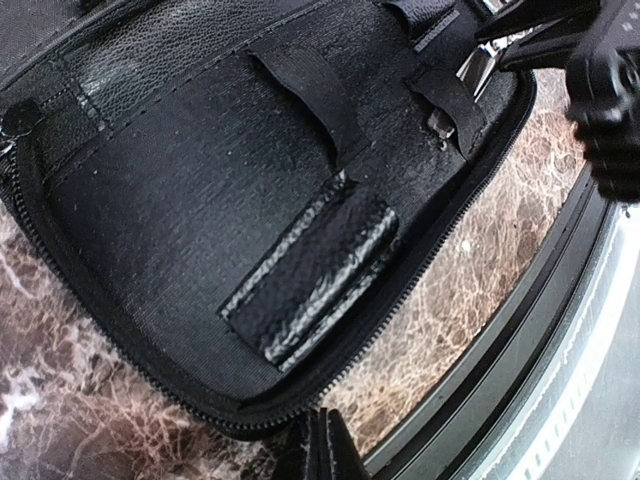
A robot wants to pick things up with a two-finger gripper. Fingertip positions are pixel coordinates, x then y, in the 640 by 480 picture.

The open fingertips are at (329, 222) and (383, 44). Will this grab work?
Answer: No

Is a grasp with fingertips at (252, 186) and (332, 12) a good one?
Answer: Yes

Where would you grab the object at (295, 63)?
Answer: [[258, 128], [357, 73]]

